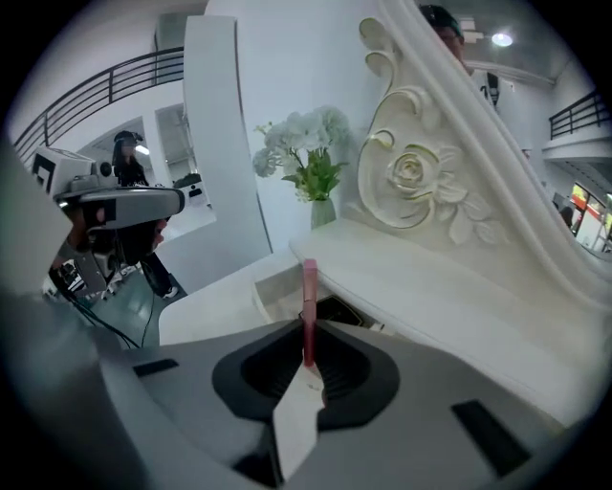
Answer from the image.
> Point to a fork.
No fork in view, so I can't say.
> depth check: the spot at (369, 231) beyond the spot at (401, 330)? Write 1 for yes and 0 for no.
1
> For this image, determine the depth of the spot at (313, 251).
19.3 cm
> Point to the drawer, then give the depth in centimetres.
(276, 284), 20.5 cm
